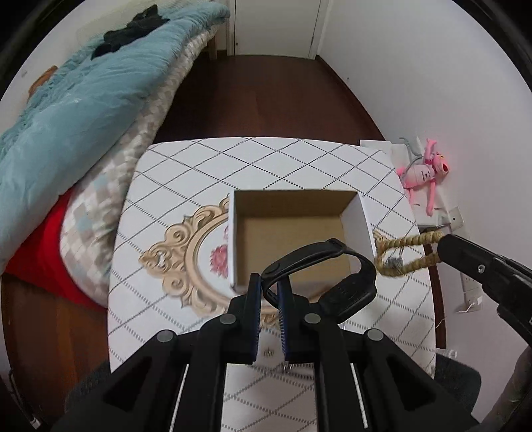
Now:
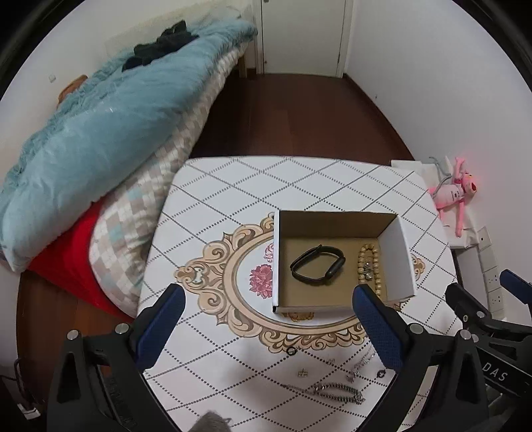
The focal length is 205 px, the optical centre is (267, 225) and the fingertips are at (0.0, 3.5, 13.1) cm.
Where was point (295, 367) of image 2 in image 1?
[261, 346]
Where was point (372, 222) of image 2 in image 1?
[332, 200]
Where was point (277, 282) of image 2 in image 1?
[232, 262]
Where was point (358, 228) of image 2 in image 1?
[318, 206]
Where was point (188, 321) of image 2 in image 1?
[154, 306]
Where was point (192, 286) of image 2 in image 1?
[156, 271]
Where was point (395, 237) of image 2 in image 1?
[356, 215]
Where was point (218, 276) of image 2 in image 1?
[180, 258]
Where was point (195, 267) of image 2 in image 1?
[157, 251]
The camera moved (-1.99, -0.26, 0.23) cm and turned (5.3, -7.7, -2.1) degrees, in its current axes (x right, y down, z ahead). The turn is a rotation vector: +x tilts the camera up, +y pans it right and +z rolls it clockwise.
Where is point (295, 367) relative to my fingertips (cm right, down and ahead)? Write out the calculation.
Match in image 1: (261, 346)
Lens distortion: too large to triangulate
Depth by eye: about 21.3 cm
Right of the camera: about 3.6 cm
Down from the camera: about 18.1 cm
Offset = (right, down, depth) - fingertips = (3.6, 18.1, 21.3) - (0.0, 3.5, 13.1) = (3.6, 14.6, 8.2) cm
Is that point where the fingertips would close? no
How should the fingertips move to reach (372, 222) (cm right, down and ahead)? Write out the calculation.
Match in image 1: (332, 200)
Lens distortion: small
With the camera's turn undone = (332, 200) rotated by (-5.3, 7.7, 2.1) degrees = (364, 221)
Disparity in x = 364 - 372 = -8 px, too small to triangulate
Depth by eye: about 26.2 cm
Right of the camera: about 14.9 cm
Down from the camera: about -0.4 cm
Offset = (right, down, depth) - fingertips = (14.9, -0.4, 26.2) - (0.0, 3.5, 13.1) = (14.9, -3.9, 13.1) cm
Is that point where the fingertips would close? no
